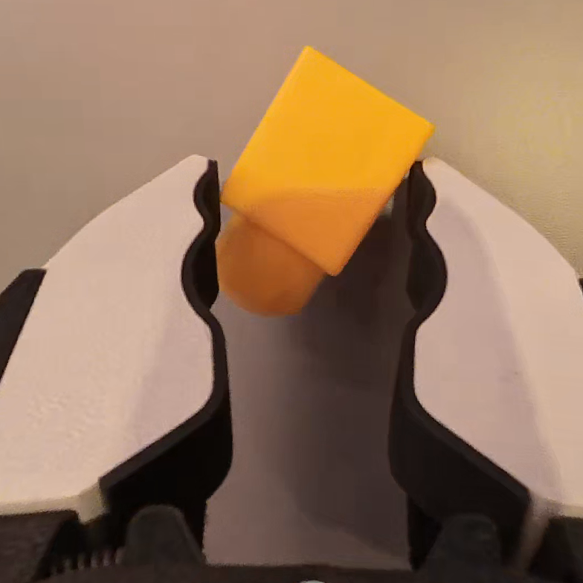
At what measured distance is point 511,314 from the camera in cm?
8.6

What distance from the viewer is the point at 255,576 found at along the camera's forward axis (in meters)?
0.057

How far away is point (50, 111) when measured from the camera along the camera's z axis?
0.189 m

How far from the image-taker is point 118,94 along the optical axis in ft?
0.597

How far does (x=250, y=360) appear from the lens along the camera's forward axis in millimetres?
185

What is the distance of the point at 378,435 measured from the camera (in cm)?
17.8
